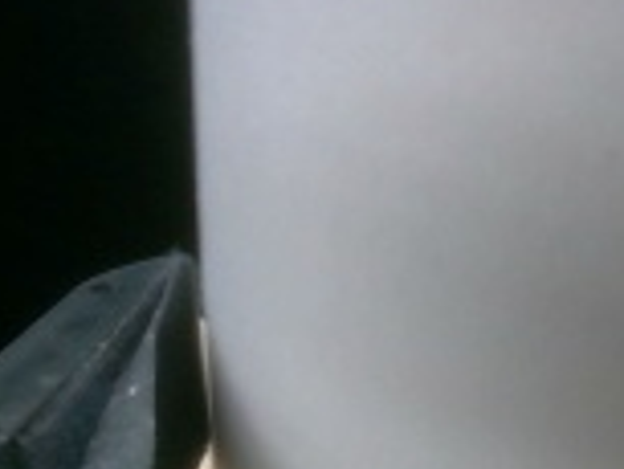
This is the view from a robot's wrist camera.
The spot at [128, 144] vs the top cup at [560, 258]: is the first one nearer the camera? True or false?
False
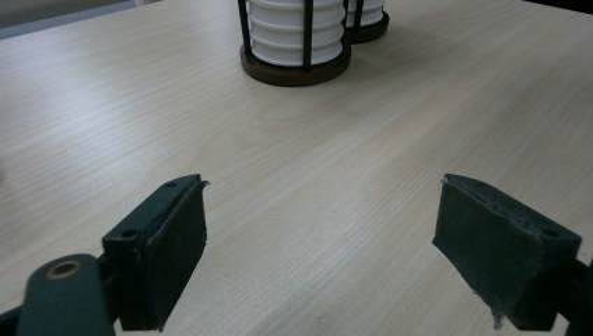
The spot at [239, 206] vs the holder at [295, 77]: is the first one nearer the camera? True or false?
True
